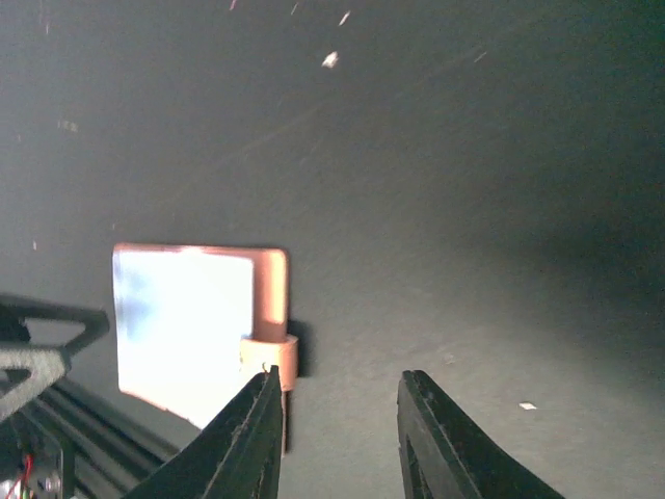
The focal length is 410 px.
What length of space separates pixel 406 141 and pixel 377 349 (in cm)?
8.6

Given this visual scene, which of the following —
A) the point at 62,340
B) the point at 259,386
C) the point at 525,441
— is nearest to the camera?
the point at 259,386

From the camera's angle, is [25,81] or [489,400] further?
[25,81]

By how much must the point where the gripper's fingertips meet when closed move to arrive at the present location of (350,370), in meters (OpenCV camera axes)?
(0.007, 0.020, 0.084)

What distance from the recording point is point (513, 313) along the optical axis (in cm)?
13.9

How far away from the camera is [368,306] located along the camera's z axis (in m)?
0.173

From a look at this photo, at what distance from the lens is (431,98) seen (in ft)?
0.506

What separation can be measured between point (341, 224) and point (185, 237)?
0.115 m

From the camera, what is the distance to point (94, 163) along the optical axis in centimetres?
31.6

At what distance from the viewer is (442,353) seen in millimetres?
155

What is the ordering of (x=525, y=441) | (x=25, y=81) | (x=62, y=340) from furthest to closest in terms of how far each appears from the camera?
(x=25, y=81), (x=62, y=340), (x=525, y=441)

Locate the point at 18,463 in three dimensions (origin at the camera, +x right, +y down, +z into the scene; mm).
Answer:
(-289, 198, 376)

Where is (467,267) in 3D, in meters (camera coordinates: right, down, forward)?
(0.051, 0.006, 0.148)

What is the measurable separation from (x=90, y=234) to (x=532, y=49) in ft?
1.059

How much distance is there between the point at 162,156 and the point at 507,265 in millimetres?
217

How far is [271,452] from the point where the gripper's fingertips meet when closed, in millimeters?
21

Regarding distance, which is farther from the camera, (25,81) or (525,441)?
(25,81)

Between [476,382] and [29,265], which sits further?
[29,265]

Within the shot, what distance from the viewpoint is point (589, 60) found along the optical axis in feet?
0.408

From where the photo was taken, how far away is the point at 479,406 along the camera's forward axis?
0.482ft

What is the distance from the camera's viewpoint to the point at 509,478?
51 millimetres

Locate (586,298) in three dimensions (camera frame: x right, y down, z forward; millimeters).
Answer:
(81, 15, 126)

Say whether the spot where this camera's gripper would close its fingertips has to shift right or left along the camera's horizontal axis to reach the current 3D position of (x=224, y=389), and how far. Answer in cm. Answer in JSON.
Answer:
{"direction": "left", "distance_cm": 5.7}

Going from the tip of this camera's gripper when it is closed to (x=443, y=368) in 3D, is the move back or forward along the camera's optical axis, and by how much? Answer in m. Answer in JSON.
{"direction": "forward", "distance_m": 0.059}

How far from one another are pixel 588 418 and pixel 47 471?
0.430 m

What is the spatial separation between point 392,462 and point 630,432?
0.087 m

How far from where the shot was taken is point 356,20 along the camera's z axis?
173 millimetres
